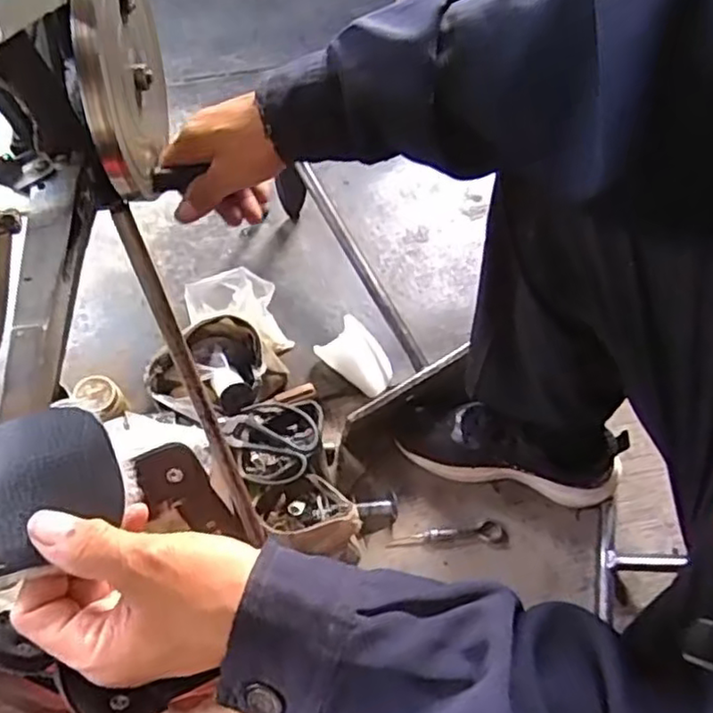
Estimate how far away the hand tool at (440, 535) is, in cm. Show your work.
Edge pixels: (391, 541), (508, 537)
Physical size across the view ≈ 13.6 cm
Size in the image = sqrt((508 - 391)^2 + (541 - 537)^2) = 117 px
Focal length ≈ 670 px
Distance = focal length * physical size / size in the image = 670 * 13.6 / 117 = 77.9 cm
